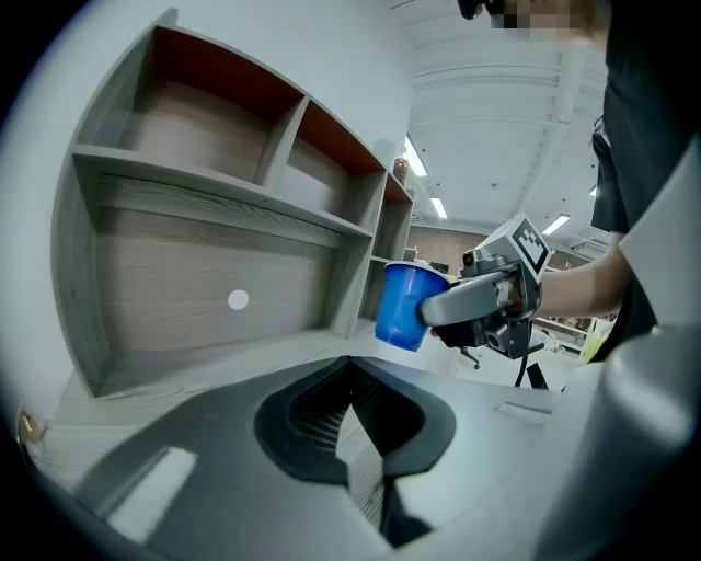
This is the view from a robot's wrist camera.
I'd like to know the distance between the spot at pixel (219, 313) and the spot at pixel (311, 221). Use centimeters. Reply in plain English.

Somewhere around 31.8 centimeters.

Estimate the camera's range to the spot at pixel (485, 231). Use centimeters. Reply in plain English.

Approximately 407.6 centimeters.

How much farther into the scene does the spot at pixel (438, 156) lie than the spot at pixel (311, 221), in centimeters? Reply in plain English.

Estimated 177.2 centimeters.

What's the range from the camera to the spot at pixel (347, 152), in centimeters? Reply in plain English.

The camera is 39.8 centimeters from the spot at pixel (347, 152).

